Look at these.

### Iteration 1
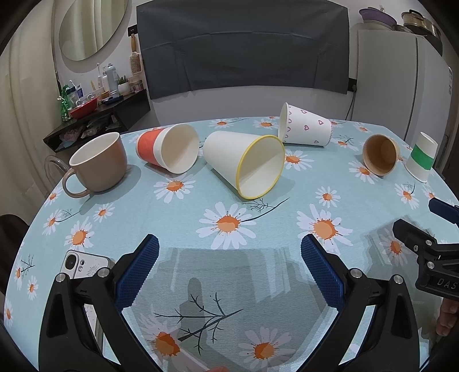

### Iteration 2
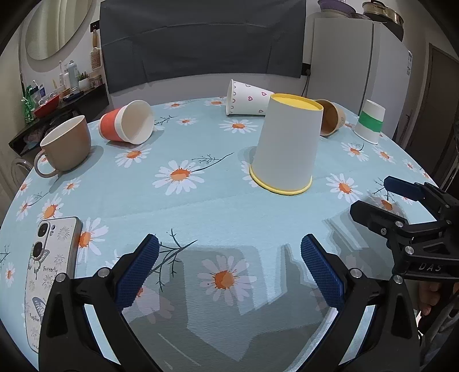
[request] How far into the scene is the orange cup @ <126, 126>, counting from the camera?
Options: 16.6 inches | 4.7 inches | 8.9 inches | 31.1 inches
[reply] 8.9 inches
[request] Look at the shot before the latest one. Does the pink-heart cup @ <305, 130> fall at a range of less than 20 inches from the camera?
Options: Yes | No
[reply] Yes
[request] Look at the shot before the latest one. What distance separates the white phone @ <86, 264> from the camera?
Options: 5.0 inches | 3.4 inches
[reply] 5.0 inches
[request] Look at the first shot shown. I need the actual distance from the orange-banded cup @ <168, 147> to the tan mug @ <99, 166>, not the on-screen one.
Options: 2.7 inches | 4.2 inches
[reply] 4.2 inches
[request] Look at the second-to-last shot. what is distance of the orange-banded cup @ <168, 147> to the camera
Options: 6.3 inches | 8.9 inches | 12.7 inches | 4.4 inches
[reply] 8.9 inches
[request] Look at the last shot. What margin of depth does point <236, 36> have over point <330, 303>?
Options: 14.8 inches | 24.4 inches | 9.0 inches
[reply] 24.4 inches
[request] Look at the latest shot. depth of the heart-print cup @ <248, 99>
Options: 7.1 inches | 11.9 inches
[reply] 11.9 inches
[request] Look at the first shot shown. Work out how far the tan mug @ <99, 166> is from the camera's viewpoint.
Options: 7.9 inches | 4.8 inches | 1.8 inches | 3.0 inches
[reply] 7.9 inches
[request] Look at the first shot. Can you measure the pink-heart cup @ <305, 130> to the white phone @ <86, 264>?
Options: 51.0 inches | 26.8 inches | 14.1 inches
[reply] 14.1 inches
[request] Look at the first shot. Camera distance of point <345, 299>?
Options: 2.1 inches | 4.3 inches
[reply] 2.1 inches
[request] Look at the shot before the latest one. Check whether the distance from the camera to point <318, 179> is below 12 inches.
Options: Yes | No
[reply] Yes
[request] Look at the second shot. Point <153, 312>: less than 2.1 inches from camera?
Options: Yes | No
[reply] No
